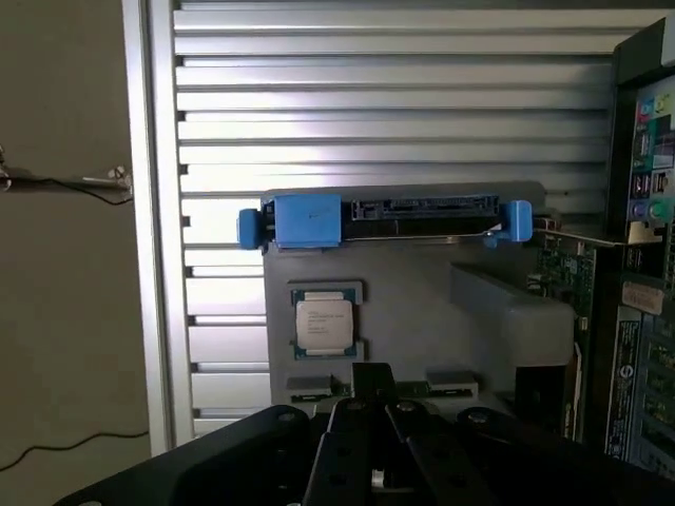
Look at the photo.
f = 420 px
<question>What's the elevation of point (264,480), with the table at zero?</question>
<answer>23.3 centimetres.</answer>
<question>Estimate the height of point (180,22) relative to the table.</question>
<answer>0.0 centimetres.</answer>
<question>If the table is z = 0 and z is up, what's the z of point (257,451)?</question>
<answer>23.6 centimetres.</answer>
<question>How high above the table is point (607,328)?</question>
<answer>1.8 centimetres.</answer>
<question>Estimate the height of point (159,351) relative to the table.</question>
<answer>0.0 centimetres.</answer>
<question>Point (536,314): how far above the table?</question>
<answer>14.3 centimetres.</answer>
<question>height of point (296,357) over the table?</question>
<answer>1.8 centimetres.</answer>
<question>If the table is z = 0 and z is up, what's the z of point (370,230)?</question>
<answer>15.4 centimetres.</answer>
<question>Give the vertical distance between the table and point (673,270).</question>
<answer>6.6 centimetres.</answer>
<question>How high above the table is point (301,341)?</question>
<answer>2.2 centimetres.</answer>
